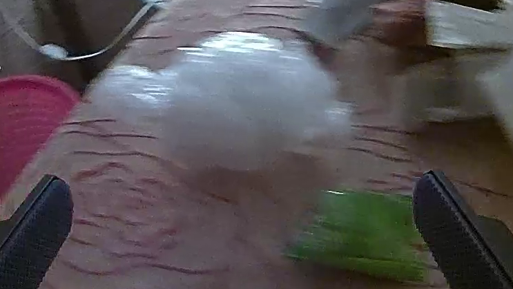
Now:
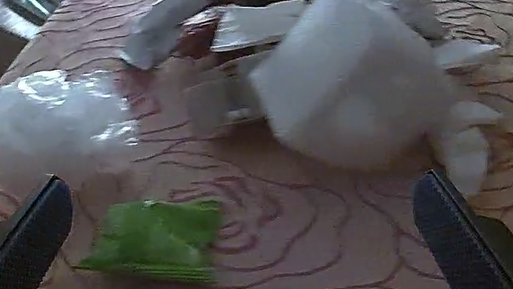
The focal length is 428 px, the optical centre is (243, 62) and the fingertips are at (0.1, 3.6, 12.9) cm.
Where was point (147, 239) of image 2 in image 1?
[371, 231]
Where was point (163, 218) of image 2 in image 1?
[379, 210]
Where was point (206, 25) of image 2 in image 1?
[409, 15]
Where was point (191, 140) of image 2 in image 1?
[385, 130]
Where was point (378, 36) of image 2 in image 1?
out of view
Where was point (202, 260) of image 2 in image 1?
[414, 256]
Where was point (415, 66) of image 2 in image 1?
out of view
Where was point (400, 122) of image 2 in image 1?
out of view
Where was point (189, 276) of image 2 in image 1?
[405, 272]
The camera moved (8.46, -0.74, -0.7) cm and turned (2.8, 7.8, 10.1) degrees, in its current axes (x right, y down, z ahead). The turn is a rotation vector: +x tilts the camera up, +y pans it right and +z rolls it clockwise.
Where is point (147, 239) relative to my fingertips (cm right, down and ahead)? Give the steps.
In image 1: (371, 231)
Lens distortion: too large to triangulate
Estimated depth: about 17.3 cm
Right of the camera: about -4.2 cm
Down from the camera: about 7.8 cm
From the fingertips = (right, down, depth) - fingertips = (-4.2, 7.8, 17.3) - (0.1, 3.6, 12.9) = (-4.3, 4.2, 4.4) cm
Between the fingers? no
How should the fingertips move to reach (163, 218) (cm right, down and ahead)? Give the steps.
In image 1: (379, 210)
Lens distortion: too large to triangulate
Estimated depth: about 18.4 cm
Right of the camera: about -3.6 cm
Down from the camera: about 7.2 cm
From the fingertips = (right, down, depth) - fingertips = (-3.6, 7.2, 18.4) - (0.1, 3.6, 12.9) = (-3.7, 3.6, 5.5) cm
Between the fingers? no
